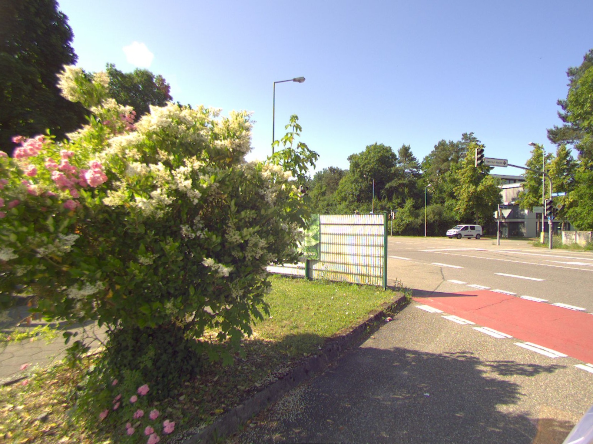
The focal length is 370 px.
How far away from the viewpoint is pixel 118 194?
7.78 ft

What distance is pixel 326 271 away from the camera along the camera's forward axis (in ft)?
26.4

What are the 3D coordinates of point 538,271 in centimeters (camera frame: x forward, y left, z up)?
(987, -670, -132)

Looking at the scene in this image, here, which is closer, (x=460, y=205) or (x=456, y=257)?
(x=456, y=257)

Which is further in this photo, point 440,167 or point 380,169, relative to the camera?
point 440,167

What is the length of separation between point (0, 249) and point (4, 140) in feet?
1.80

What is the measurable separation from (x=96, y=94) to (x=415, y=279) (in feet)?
25.6

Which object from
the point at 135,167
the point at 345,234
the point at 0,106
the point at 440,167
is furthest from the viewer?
the point at 440,167

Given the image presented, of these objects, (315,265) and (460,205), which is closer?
(315,265)

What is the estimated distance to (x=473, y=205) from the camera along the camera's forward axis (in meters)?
51.6

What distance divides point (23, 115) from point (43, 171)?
43.4 ft

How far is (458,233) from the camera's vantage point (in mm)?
45038

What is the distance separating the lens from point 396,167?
61104mm

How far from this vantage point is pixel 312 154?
3857 millimetres

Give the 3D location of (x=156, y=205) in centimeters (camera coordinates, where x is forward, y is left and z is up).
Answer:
(233, 86, 10)

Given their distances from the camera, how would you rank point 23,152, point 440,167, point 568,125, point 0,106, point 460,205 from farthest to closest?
point 440,167, point 460,205, point 568,125, point 0,106, point 23,152

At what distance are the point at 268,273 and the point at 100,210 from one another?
6.96 m

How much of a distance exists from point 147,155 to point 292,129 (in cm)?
180

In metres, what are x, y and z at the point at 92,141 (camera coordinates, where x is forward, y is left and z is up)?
(2.20, 1.19, 0.45)

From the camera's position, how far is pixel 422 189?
6556cm

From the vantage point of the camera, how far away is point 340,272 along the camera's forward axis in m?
7.95

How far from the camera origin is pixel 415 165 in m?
60.6

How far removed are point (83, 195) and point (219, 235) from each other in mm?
823
